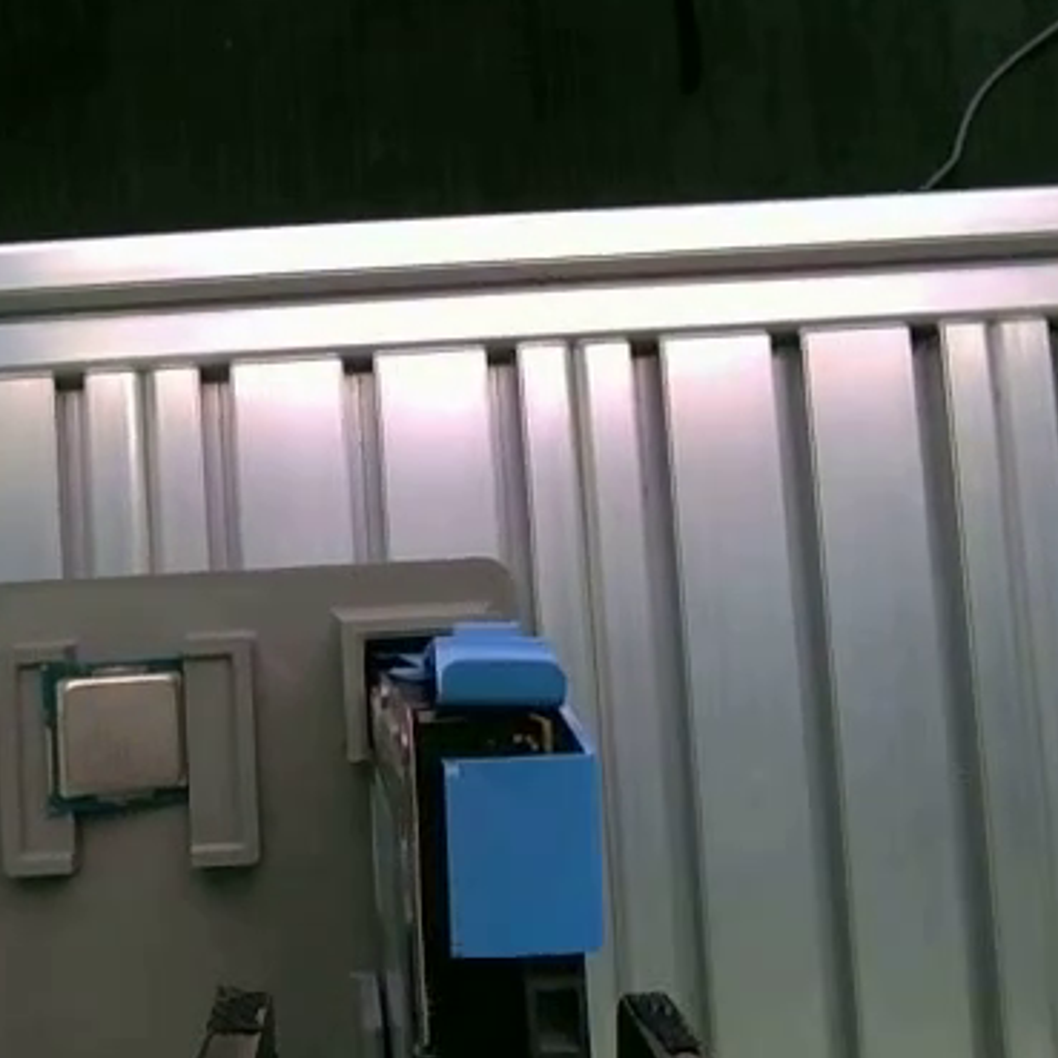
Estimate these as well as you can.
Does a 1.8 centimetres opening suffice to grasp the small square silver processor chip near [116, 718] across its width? No.
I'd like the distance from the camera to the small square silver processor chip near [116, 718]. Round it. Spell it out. Twenty-eight centimetres.
